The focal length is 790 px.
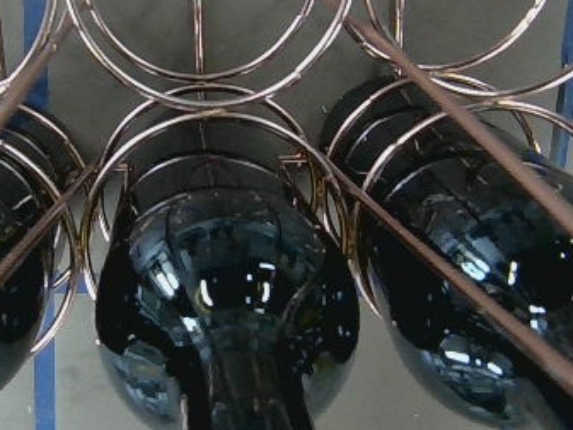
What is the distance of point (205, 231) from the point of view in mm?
200

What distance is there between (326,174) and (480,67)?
0.118 m

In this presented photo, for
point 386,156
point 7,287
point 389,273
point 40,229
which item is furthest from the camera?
point 386,156

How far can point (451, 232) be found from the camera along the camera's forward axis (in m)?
0.218

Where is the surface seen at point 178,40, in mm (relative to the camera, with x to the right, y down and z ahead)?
(-47, -76, 340)

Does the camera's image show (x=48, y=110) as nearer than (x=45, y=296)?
No

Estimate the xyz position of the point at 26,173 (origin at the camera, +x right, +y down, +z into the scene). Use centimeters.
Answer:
(-8.3, -1.3, 24.5)

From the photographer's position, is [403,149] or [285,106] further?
[285,106]

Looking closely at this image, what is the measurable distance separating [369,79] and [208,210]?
167mm

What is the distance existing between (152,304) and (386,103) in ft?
0.488

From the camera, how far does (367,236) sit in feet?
0.828

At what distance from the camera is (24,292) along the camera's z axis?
20.1 cm

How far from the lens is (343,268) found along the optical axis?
0.212 meters

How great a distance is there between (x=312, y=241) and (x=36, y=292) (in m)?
0.074

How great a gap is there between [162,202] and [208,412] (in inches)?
3.10

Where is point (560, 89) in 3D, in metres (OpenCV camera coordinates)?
(0.124, -0.057, 0.372)

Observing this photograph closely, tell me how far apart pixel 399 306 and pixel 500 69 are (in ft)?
0.566

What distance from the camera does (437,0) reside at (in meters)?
0.350

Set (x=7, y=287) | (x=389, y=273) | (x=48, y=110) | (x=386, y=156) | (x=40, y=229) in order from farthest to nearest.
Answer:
(x=48, y=110) → (x=386, y=156) → (x=389, y=273) → (x=40, y=229) → (x=7, y=287)

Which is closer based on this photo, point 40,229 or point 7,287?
point 7,287

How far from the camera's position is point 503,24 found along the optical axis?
358mm

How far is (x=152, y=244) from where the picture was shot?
0.205 m

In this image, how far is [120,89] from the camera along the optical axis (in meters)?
0.343
